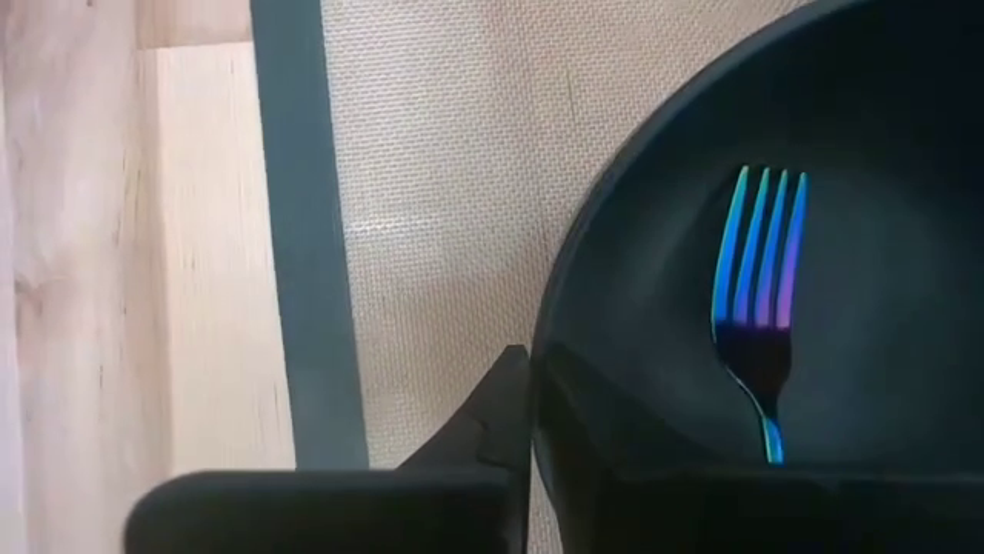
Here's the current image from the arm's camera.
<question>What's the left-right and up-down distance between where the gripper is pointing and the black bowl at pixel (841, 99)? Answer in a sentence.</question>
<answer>Translate 0.082 m to the right and 0.055 m up.</answer>
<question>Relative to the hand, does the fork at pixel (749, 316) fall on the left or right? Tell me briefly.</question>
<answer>Going by the photo, right.</answer>
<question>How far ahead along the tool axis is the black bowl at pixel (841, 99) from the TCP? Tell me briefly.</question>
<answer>Roughly 0.041 m.</answer>
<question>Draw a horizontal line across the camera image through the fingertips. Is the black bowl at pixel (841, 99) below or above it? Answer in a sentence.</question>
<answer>The black bowl at pixel (841, 99) appears above the fingertips in the camera image.</answer>
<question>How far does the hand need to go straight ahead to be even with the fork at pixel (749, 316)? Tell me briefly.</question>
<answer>Around 0.041 m forward.</answer>
